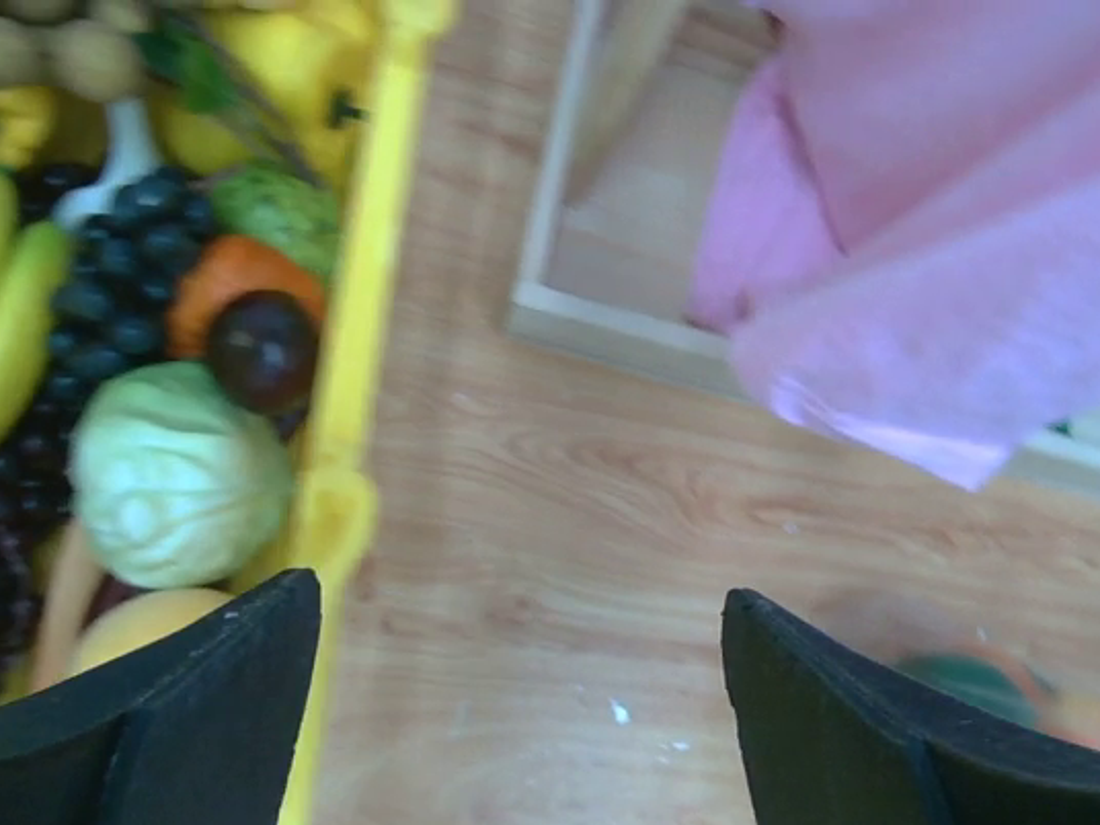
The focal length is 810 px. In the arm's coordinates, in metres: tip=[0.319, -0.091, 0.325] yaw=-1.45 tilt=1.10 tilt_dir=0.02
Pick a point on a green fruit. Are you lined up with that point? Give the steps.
Green fruit: at (265, 204)
Where the gripper would land if lowered vertically: (409, 649)
Error right in the picture ≈ -0.087 m
Error up in the picture ≈ 0.206 m
Picture right, in the arm's axes = (cos(yaw), sin(yaw)) = (cos(-1.45), sin(-1.45)) = (0.121, -0.993)
Picture up, in the arm's axes = (-sin(yaw), cos(yaw)) = (0.993, 0.121)
Move = error right × picture right + error up × picture up = -0.087 × (0.121, -0.993) + 0.206 × (0.993, 0.121) = (0.194, 0.111) m
New position = tip + move = (0.319, -0.091) + (0.194, 0.111) = (0.513, 0.020) m
Length of the move = √(0.194² + 0.111²) = 0.224 m
Lined up (within 0.02 m)? 0.224 ≥ 0.02, so no
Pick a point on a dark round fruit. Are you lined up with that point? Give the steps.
Dark round fruit: at (259, 354)
Where the gripper would land if lowered vertically: (409, 649)
Error right in the picture ≈ -0.075 m
Error up in the picture ≈ 0.110 m
Picture right, in the arm's axes = (cos(yaw), sin(yaw)) = (cos(-1.45), sin(-1.45)) = (0.121, -0.993)
Picture up, in the arm's axes = (-sin(yaw), cos(yaw)) = (0.993, 0.121)
Move = error right × picture right + error up × picture up = -0.075 × (0.121, -0.993) + 0.110 × (0.993, 0.121) = (0.100, 0.088) m
New position = tip + move = (0.319, -0.091) + (0.100, 0.088) = (0.419, -0.003) m
Length of the move = √(0.100² + 0.088²) = 0.133 m
Lined up (within 0.02 m)? 0.133 ≥ 0.02, so no
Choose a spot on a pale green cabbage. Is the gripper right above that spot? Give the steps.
Pale green cabbage: at (183, 483)
Where the gripper would land if lowered vertically: (409, 649)
Error right in the picture ≈ -0.101 m
Error up in the picture ≈ 0.058 m
Picture right, in the arm's axes = (cos(yaw), sin(yaw)) = (cos(-1.45), sin(-1.45)) = (0.121, -0.993)
Picture up, in the arm's axes = (-sin(yaw), cos(yaw)) = (0.993, 0.121)
Move = error right × picture right + error up × picture up = -0.101 × (0.121, -0.993) + 0.058 × (0.993, 0.121) = (0.045, 0.107) m
New position = tip + move = (0.319, -0.091) + (0.045, 0.107) = (0.364, 0.016) m
Length of the move = √(0.045² + 0.107²) = 0.116 m
Lined up (within 0.02 m)? 0.116 ≥ 0.02, so no
